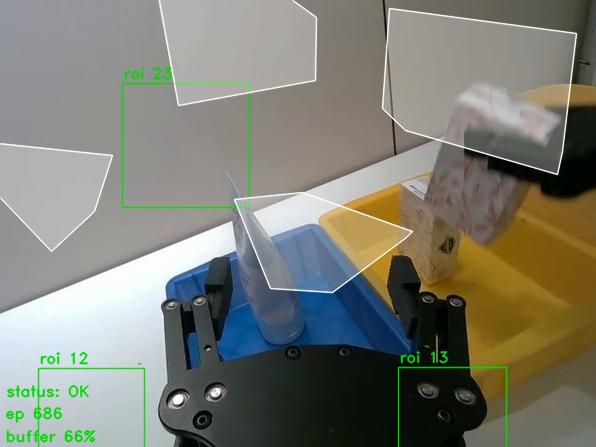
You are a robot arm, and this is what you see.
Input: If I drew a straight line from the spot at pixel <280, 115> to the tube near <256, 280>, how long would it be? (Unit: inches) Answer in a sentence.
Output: The direct distance between the spot at pixel <280, 115> and the tube near <256, 280> works out to 12.4 inches.
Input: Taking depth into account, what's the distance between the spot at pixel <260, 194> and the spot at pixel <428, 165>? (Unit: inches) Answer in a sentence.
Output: In the real scene, the spot at pixel <260, 194> and the spot at pixel <428, 165> are separated by 11.6 inches, point to point.
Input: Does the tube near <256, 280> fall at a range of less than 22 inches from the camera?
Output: Yes.
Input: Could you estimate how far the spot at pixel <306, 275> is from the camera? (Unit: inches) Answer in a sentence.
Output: The distance from the camera to the spot at pixel <306, 275> comes out to 17.3 inches.
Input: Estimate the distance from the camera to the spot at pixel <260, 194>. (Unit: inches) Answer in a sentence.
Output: From the lens, the spot at pixel <260, 194> is about 23.6 inches away.
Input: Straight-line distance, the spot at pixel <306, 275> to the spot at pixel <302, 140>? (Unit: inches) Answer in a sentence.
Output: The vector from the spot at pixel <306, 275> to the spot at pixel <302, 140> has a length of 9.6 inches.
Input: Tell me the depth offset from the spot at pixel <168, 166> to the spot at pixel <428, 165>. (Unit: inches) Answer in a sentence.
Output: The spot at pixel <428, 165> is farther from the camera than the spot at pixel <168, 166> by 5.0 inches.
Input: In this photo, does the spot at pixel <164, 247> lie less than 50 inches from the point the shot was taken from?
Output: Yes.
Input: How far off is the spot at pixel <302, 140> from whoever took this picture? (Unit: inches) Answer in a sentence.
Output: In camera coordinates, the spot at pixel <302, 140> has a depth of 23.1 inches.
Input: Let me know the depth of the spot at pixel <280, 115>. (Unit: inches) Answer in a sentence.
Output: The estimated depth of the spot at pixel <280, 115> from the camera is 21.7 inches.
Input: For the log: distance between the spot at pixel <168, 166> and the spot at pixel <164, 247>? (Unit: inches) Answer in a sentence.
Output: The distance from the spot at pixel <168, 166> to the spot at pixel <164, 247> is 5.1 inches.
